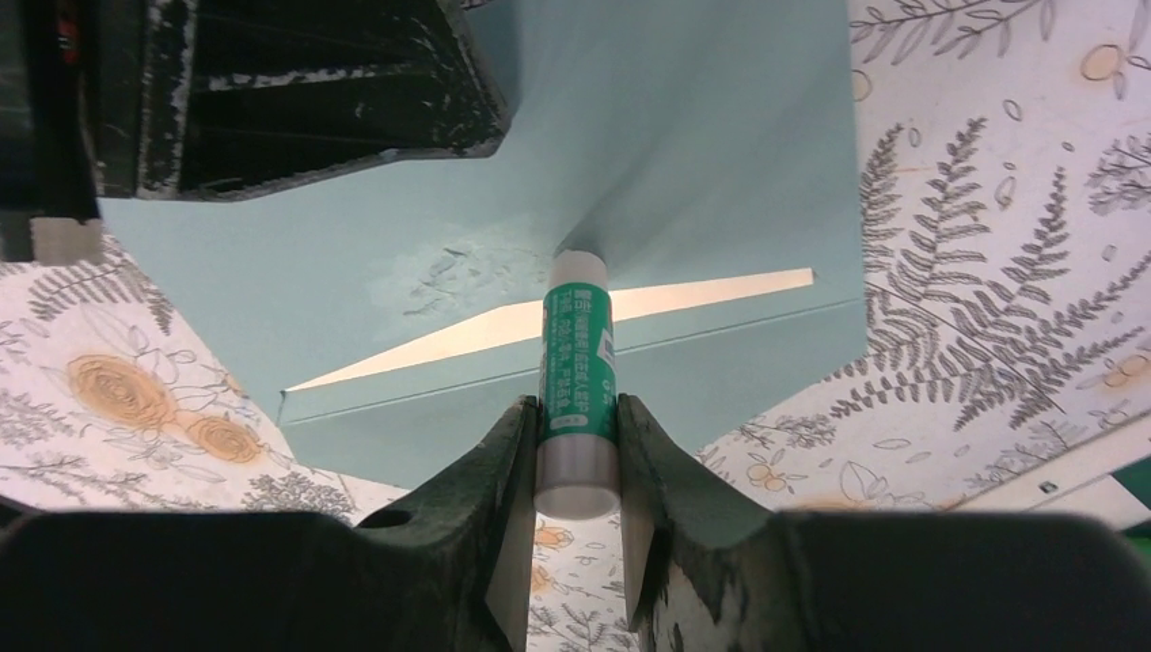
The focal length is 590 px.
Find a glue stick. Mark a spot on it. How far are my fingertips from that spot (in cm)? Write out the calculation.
Where the fingertips would meet: pixel (577, 405), depth: about 14.9 cm
Glue stick: pixel (577, 455), depth: about 12.6 cm
Forward = object depth - fingertip depth = 12.6 - 14.9 = -2.3 cm
Right of the fingertips: about 0.0 cm
Down from the fingertips: about 0.8 cm
Straight-line distance = sqrt(forward^2 + right^2 + down^2) = sqrt((-2.3)^2 + 0.0^2 + 0.8^2) = 2.4 cm
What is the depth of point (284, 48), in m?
0.10
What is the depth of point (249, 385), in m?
0.22
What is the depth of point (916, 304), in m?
0.18
